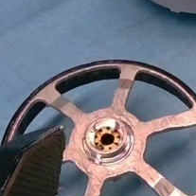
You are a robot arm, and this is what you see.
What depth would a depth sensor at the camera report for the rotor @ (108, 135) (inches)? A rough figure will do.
Approximately 6 in.
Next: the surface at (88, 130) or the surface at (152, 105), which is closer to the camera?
The nearer one is the surface at (88, 130).
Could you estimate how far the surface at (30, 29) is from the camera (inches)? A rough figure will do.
Close to 8 in.
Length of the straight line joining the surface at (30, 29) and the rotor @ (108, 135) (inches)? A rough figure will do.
It's about 4 in.
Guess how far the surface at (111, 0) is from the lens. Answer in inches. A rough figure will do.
That's 8 in.
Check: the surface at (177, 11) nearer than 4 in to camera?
No
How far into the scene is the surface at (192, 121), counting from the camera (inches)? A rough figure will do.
The depth is 6 in.
